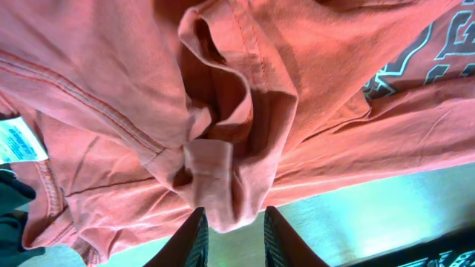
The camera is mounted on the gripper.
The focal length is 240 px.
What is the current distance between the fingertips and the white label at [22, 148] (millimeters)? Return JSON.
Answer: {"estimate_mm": 145}
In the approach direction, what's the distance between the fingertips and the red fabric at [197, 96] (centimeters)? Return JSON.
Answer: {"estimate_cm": 5.9}
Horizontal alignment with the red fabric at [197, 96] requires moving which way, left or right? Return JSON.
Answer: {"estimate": "left"}
